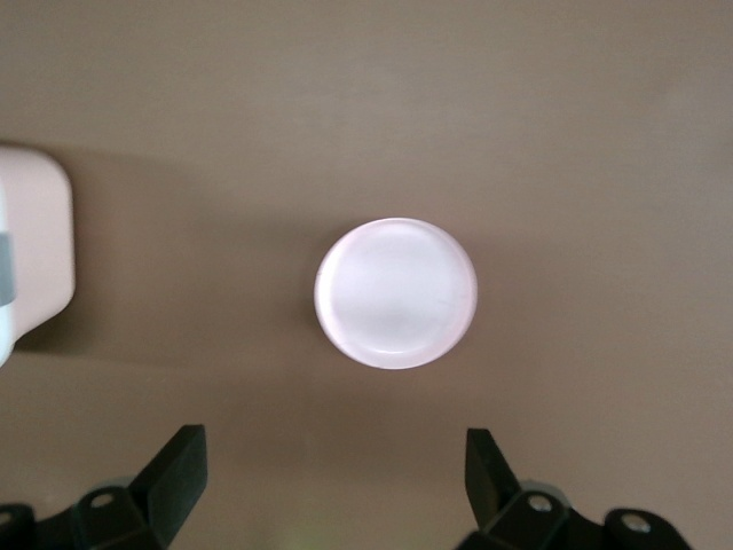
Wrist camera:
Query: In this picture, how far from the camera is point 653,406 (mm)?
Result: 572 millimeters
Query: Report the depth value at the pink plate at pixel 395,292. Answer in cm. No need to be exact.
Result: 54 centimeters
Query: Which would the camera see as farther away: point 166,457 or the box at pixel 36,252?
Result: the box at pixel 36,252
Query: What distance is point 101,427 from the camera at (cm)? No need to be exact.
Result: 59 centimeters
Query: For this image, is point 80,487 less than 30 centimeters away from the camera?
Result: no
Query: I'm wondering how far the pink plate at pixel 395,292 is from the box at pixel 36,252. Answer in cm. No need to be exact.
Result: 38 centimeters
